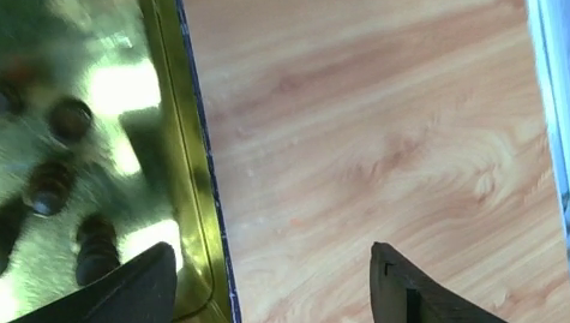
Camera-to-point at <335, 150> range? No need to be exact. 25cm.
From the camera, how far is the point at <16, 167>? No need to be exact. 20cm.
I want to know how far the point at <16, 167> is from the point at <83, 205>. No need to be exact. 3cm.
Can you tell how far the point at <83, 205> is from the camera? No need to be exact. 21cm.
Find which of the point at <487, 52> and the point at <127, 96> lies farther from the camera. The point at <487, 52>.
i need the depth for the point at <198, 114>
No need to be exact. 22cm.
